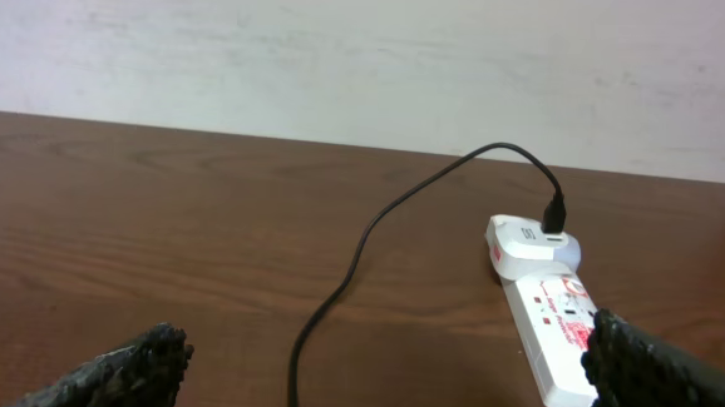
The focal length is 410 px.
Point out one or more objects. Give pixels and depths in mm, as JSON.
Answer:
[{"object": "power strip", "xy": [556, 326], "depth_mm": 293}, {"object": "white adapter", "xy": [523, 241], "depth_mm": 329}]

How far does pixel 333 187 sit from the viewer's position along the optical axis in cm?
50.1

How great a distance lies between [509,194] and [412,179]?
12.6 centimetres

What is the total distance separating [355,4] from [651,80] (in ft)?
1.361

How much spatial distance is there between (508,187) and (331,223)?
249 mm

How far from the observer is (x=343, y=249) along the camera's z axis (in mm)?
394

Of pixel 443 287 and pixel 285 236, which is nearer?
pixel 443 287

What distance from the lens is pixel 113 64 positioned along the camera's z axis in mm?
580

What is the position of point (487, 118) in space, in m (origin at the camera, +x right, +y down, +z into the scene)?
(0.182, -0.124, 0.589)

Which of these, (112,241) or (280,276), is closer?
(280,276)

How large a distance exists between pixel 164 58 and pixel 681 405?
2.122 feet

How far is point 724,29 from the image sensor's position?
0.506m

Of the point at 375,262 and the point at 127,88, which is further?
the point at 127,88

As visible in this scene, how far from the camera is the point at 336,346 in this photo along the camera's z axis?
0.295 m

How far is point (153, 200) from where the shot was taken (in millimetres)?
449

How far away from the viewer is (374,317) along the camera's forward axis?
322 millimetres

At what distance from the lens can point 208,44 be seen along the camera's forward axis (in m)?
0.558

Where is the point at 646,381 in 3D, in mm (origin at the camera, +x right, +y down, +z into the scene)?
(50, 31, 69)
